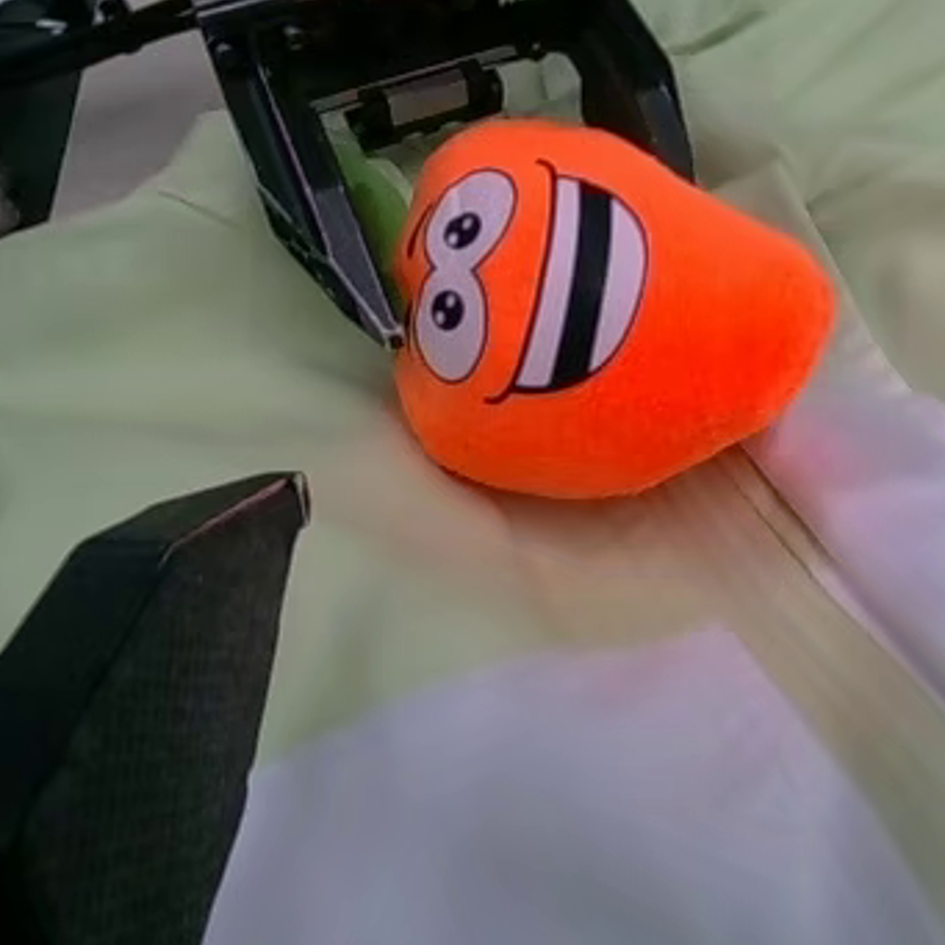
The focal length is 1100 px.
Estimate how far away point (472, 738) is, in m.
0.158
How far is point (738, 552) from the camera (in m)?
0.183
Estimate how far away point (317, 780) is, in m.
0.156
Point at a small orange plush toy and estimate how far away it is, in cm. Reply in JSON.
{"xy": [611, 325], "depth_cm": 17.2}
